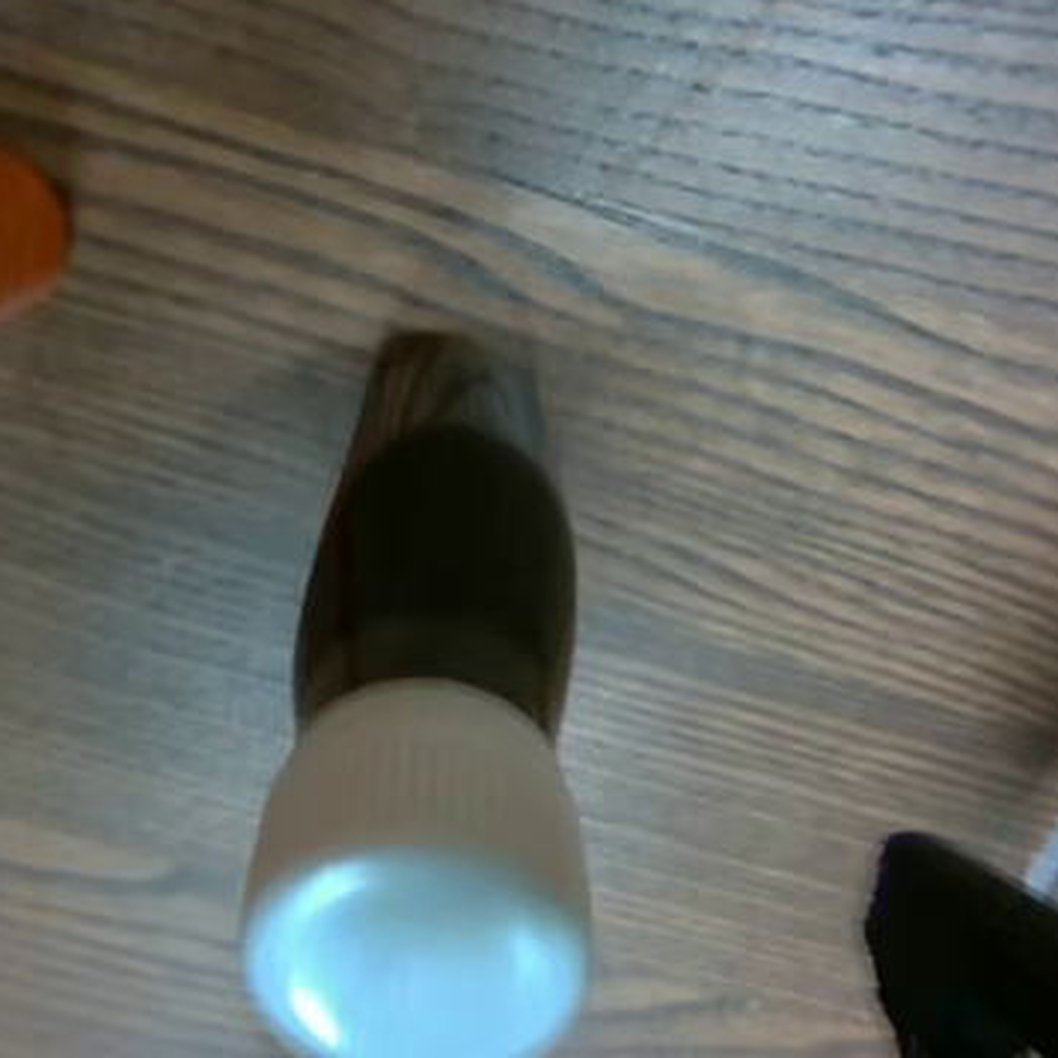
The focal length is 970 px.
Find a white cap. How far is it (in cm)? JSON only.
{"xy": [417, 910], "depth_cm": 7.6}
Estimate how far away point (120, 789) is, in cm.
21.3
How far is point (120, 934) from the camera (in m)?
0.231
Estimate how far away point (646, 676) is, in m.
0.194
